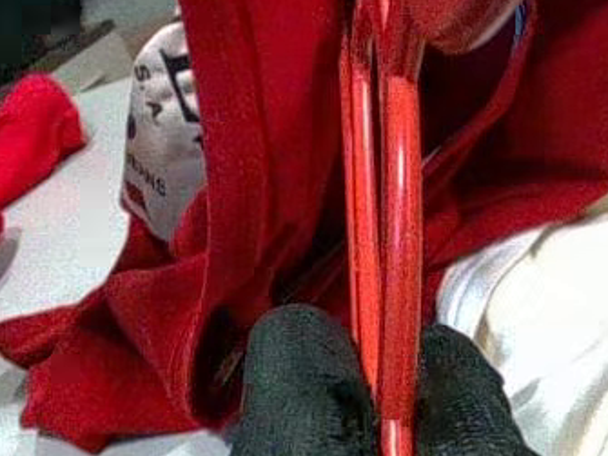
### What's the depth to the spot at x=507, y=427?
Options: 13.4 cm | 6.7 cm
6.7 cm

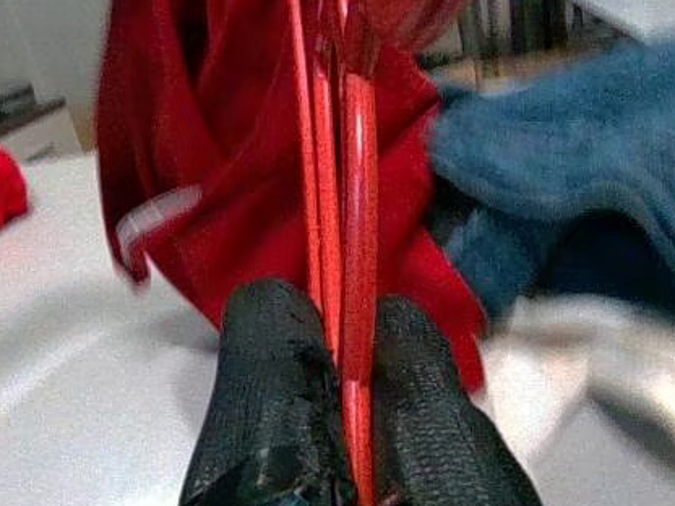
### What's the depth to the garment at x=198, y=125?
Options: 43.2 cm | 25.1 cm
25.1 cm

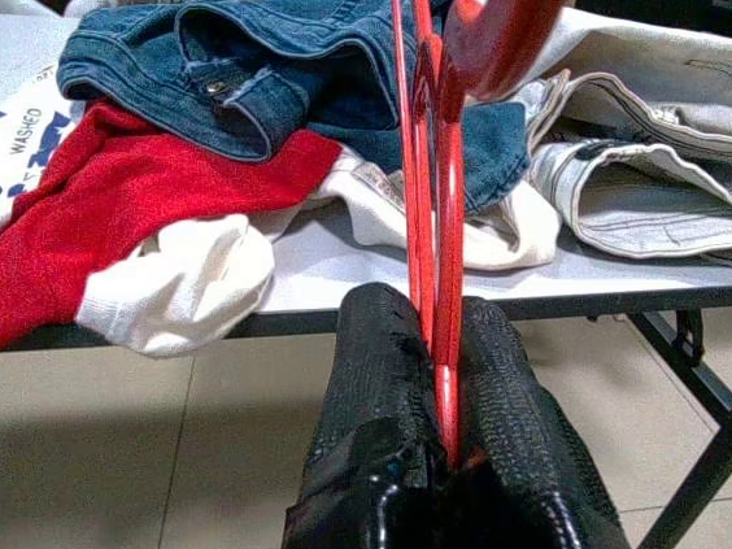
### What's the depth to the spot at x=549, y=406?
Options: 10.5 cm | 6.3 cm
6.3 cm

